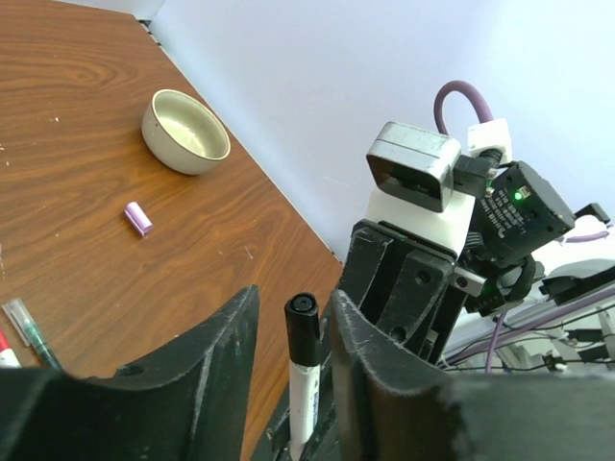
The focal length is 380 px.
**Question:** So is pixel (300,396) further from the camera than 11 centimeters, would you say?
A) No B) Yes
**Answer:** B) Yes

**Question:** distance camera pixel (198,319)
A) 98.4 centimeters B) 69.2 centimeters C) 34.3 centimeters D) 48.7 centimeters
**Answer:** D) 48.7 centimeters

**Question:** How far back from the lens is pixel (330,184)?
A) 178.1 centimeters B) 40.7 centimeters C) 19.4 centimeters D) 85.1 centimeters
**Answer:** D) 85.1 centimeters

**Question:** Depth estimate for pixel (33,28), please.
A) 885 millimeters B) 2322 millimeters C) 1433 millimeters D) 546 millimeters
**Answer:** D) 546 millimeters

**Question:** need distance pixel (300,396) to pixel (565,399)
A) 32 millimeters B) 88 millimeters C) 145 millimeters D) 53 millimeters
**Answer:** C) 145 millimeters

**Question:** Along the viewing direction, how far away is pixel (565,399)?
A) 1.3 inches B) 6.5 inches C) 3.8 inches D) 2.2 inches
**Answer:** A) 1.3 inches

